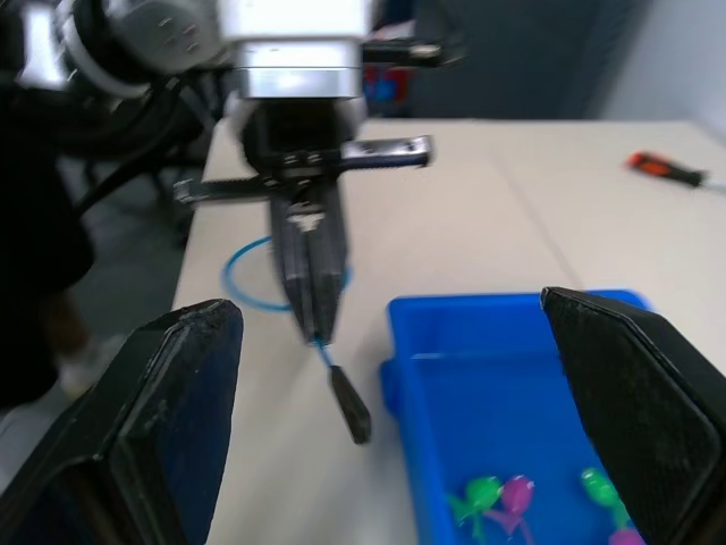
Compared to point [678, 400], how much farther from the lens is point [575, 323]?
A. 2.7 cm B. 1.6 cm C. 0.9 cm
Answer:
A
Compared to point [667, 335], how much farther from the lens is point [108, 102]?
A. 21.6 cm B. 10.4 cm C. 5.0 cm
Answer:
A
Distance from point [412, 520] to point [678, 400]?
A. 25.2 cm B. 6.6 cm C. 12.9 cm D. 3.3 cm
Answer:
A
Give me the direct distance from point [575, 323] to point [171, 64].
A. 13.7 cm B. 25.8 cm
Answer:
B
